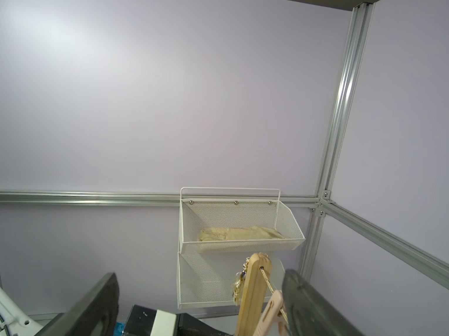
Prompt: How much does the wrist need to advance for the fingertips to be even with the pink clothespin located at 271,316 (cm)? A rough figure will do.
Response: about 6 cm

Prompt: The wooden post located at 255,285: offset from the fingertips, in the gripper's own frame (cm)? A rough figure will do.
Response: right 8 cm, down 16 cm, forward 11 cm

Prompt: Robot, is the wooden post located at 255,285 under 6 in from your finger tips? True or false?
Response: false

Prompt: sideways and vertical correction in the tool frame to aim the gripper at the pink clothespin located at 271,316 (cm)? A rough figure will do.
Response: right 8 cm, down 13 cm

